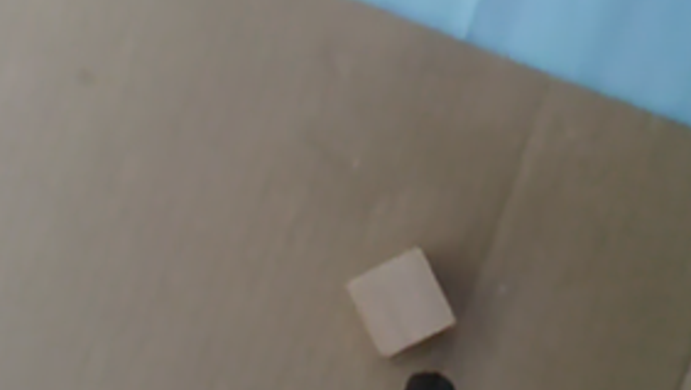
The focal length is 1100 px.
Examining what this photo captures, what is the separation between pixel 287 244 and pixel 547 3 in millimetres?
133

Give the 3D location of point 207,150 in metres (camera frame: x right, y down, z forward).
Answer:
(-0.051, -0.016, 0.412)

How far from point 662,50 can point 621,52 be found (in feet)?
0.05

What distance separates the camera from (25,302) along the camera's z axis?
406 millimetres

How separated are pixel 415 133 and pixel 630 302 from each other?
102mm

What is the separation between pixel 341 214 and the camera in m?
0.41

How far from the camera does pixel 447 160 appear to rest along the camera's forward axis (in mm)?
414

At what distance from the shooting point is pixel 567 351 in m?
0.41

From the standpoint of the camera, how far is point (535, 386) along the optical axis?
1.342ft

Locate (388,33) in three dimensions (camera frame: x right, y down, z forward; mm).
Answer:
(16, -60, 418)

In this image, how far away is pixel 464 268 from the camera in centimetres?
41.2

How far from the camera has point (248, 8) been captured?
16.39 inches

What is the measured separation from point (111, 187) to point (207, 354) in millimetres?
71

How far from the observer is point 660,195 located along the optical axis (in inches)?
16.38

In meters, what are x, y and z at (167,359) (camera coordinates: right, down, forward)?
(-0.066, 0.061, 0.406)

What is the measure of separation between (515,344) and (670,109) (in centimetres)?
10.6

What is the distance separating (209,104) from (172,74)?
1.7cm

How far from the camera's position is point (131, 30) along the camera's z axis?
414 millimetres
